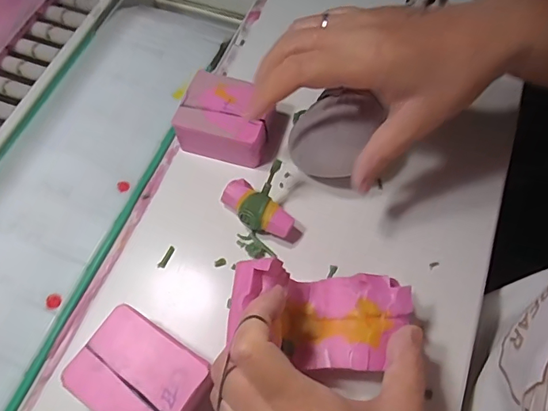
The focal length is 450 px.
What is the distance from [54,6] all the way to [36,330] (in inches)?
12.54

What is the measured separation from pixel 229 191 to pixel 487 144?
21.3cm

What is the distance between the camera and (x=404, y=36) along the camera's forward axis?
0.255m

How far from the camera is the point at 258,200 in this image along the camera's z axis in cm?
32.9

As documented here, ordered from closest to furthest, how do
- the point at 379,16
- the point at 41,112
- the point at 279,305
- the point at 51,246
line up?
the point at 279,305, the point at 379,16, the point at 51,246, the point at 41,112

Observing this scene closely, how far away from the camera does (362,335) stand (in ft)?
0.885

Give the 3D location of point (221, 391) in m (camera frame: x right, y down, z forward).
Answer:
(-0.029, 0.101, 0.247)

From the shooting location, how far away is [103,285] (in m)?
0.327

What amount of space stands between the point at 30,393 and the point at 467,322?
29.5 cm

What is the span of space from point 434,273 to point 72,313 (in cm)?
25.7

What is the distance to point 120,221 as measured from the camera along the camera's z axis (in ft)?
1.127

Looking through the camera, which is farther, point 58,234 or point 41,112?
point 41,112

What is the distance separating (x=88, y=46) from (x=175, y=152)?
144 mm

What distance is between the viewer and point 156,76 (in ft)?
1.306

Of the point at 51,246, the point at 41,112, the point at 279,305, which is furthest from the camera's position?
the point at 41,112

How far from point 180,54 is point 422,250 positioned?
10.57 inches

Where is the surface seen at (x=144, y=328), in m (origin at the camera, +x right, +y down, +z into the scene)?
(-0.078, 0.075, 0.275)

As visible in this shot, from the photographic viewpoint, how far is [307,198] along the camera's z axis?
353mm

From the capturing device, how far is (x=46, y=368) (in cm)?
30.2

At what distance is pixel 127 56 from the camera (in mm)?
407

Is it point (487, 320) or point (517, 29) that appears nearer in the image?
point (517, 29)

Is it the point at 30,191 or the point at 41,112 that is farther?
the point at 41,112

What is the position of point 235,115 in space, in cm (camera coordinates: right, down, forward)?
(-3.0, -6.8, 34.7)
